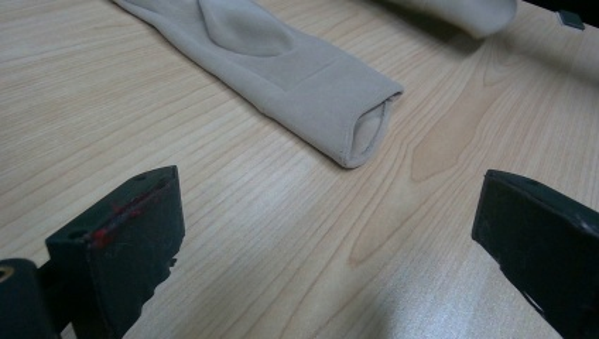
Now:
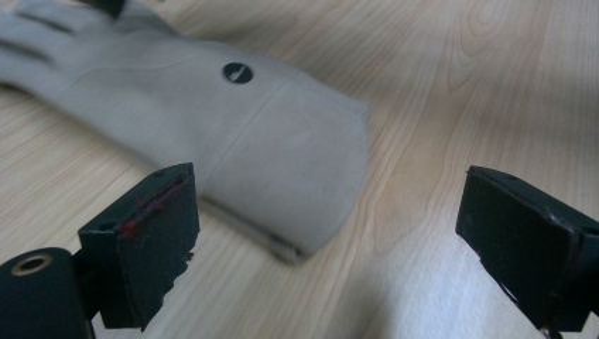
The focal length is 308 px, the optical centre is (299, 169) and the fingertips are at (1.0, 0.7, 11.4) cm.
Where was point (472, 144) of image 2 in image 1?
[501, 125]
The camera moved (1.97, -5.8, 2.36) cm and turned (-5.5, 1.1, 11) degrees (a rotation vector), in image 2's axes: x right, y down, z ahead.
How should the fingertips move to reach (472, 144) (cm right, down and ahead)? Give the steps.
Same point in image 1: (501, 125)
Lens distortion: small
With the camera's turn undone = (501, 125) rotated by (5.5, -1.1, -11) degrees = (482, 57)
Parallax in y = 57 - 144 = -87 px
Pixels from centre = 57 - 169 = -112 px
Depth = (focal length · move down - pixels from centre · move ahead) / parallax = (308 · (-5.8) - (-112) · 2.36) / (-87) = (-1786.4 - (-264.32)) / (-87) = -1522.08 / (-87) = 17.5 cm
Right of the camera = (x - centre x) · depth / focal length = (472 - 299) · 17.5 / 308 = 9.8 cm
Down from the camera = (y - centre y) · depth / focal length = (144 - 169) · 17.5 / 308 = -1.4 cm
From the fingertips = (right, down, depth) - fingertips = (9.8, -1.4, 17.5) - (1.0, 0.7, 11.4) = (8.8, -2.1, 6.1) cm
Between the fingers? no
